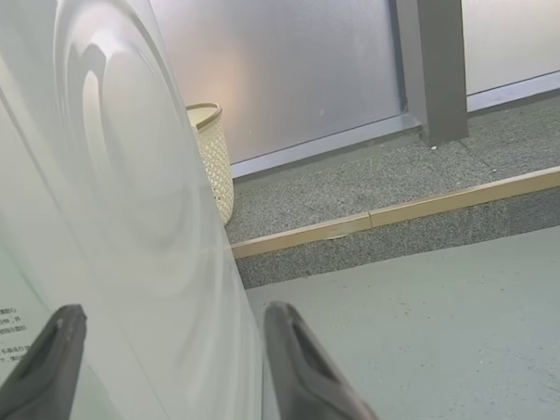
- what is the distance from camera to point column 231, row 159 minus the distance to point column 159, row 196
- Roughly 820 mm
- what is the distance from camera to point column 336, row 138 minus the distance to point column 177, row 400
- Roughly 858 mm
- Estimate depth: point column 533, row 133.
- Roughly 1119 mm
